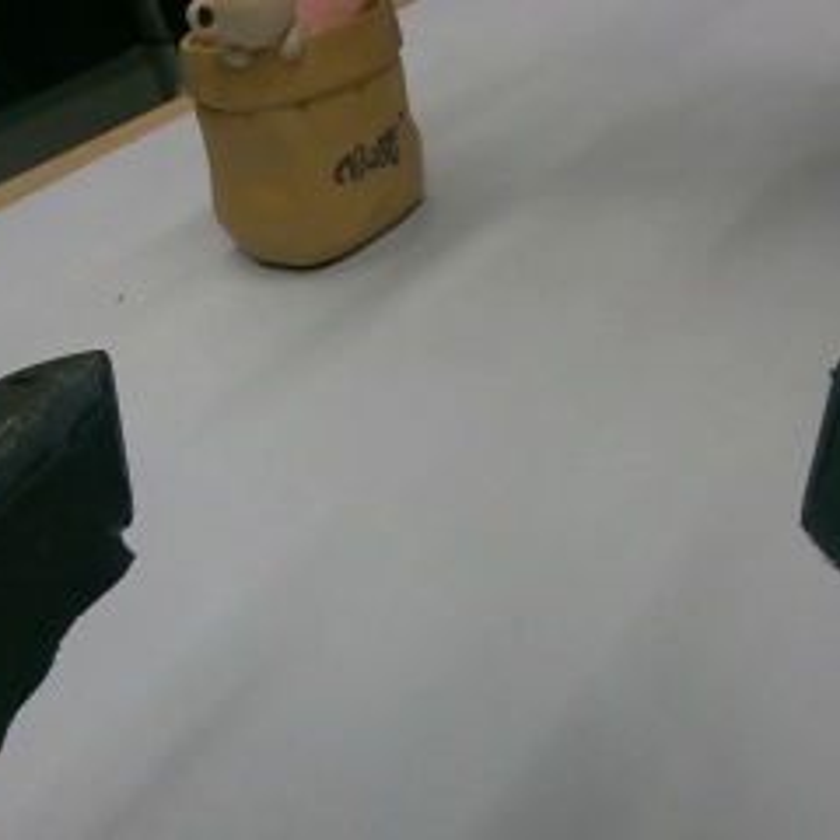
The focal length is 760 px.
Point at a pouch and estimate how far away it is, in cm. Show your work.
Location: (309, 148)
Endpoints: (205, 143), (408, 107)
Apparent span = √((408 − 205)² + (143 − 107)²) = 206 px
Physical span ≈ 7.5 cm
Depth = focal length × physical span / apparent span = 760 × 7.5 / 206 = 27.7 cm
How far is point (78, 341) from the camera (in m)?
0.278
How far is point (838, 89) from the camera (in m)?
0.327
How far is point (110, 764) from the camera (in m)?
0.153
